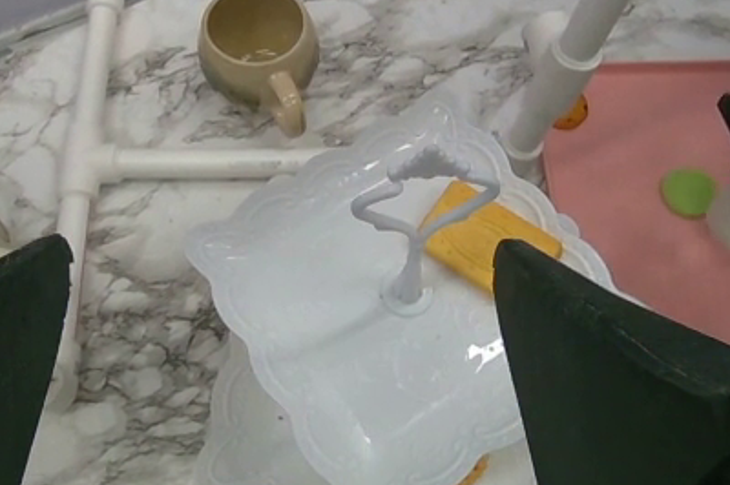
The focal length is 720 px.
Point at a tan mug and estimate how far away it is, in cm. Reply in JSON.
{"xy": [260, 41], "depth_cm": 63.3}
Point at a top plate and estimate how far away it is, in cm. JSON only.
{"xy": [393, 400], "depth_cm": 28.7}
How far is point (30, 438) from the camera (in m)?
0.13
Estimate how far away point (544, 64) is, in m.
0.47
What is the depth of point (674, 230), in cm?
58.7
